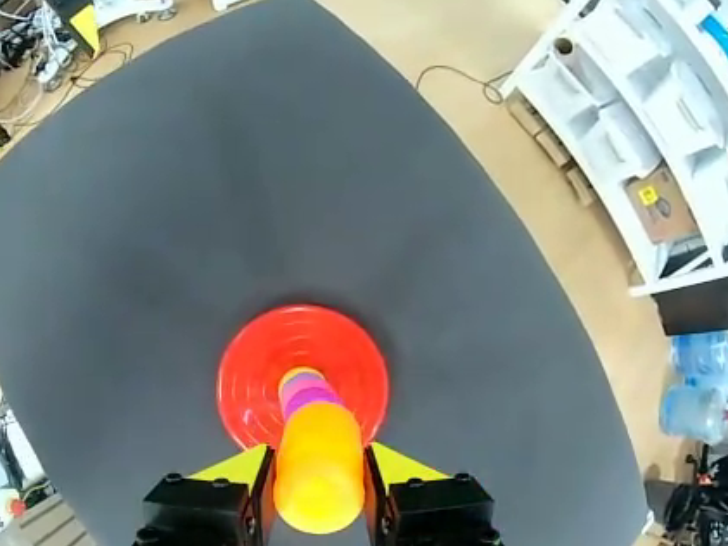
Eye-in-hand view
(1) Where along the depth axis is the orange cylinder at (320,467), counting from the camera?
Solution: Approx. 93 mm
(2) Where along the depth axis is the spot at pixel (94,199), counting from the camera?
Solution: Approx. 345 mm
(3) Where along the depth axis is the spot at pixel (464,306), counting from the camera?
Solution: Approx. 407 mm
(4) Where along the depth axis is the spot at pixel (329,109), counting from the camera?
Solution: Approx. 427 mm
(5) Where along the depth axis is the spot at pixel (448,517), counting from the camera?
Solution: Approx. 69 mm
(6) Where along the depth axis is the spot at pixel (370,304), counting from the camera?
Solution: Approx. 385 mm
